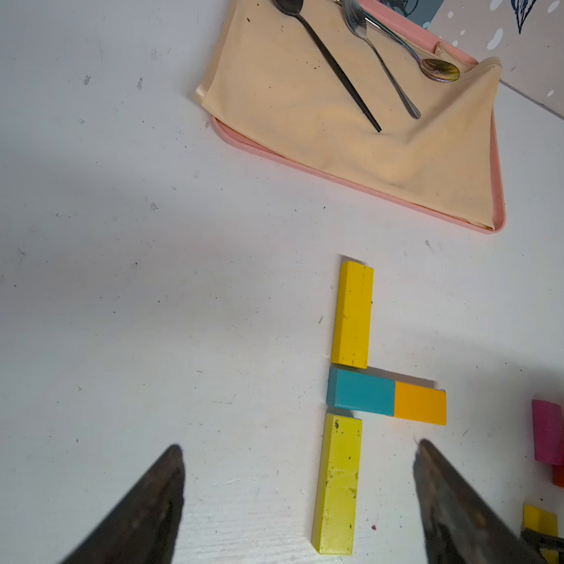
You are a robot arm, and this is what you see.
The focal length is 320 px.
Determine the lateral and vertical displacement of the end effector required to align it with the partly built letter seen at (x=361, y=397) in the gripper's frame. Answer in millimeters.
Right by 55 mm, then down by 119 mm
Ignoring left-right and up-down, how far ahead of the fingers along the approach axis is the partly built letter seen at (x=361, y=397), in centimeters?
13.4 cm
